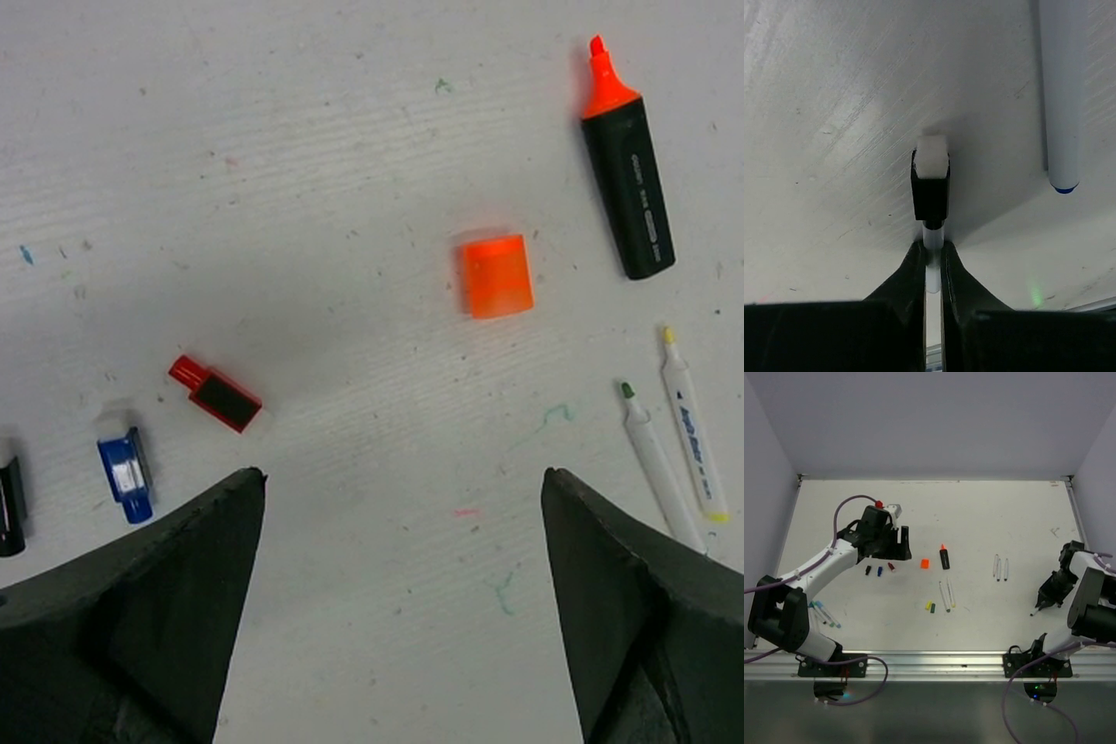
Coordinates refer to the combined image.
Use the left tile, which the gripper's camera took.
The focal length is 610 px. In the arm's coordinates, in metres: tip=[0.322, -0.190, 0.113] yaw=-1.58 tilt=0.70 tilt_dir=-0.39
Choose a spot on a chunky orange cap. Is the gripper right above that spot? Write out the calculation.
Chunky orange cap: at (494, 274)
Where the gripper would land: (346, 389)
Offset right in the image ≈ 0.057 m
Offset up in the image ≈ 0.047 m
Image right, in the arm's axes = (cos(yaw), sin(yaw)) = (cos(-1.58), sin(-1.58)) = (-0.009, -1.000)
Image up, in the arm's axes = (-sin(yaw), cos(yaw)) = (1.000, -0.009)
Move = offset right × image right + offset up × image up = 0.057 × (-0.009, -1.000) + 0.047 × (1.000, -0.009) = (0.046, -0.057) m
Target = tip + move = (0.322, -0.190) + (0.046, -0.057) = (0.368, -0.247) m
Distance to move = √(0.046² + (-0.057)²) = 0.073 m
Lined up (within 0.02 m)? 0.073 ≥ 0.02, so no
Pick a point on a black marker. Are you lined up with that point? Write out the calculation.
Black marker: at (630, 171)
Where the gripper would land: (346, 389)
Offset right in the image ≈ 0.117 m
Offset up in the image ≈ 0.088 m
Image right, in the arm's axes = (cos(yaw), sin(yaw)) = (cos(-1.58), sin(-1.58)) = (-0.009, -1.000)
Image up, in the arm's axes = (-sin(yaw), cos(yaw)) = (1.000, -0.009)
Move = offset right × image right + offset up × image up = 0.117 × (-0.009, -1.000) + 0.088 × (1.000, -0.009) = (0.087, -0.118) m
Target = tip + move = (0.322, -0.190) + (0.087, -0.118) = (0.409, -0.308) m
Distance to move = √(0.087² + (-0.118)²) = 0.147 m
Lined up (within 0.02 m)? 0.147 ≥ 0.02, so no
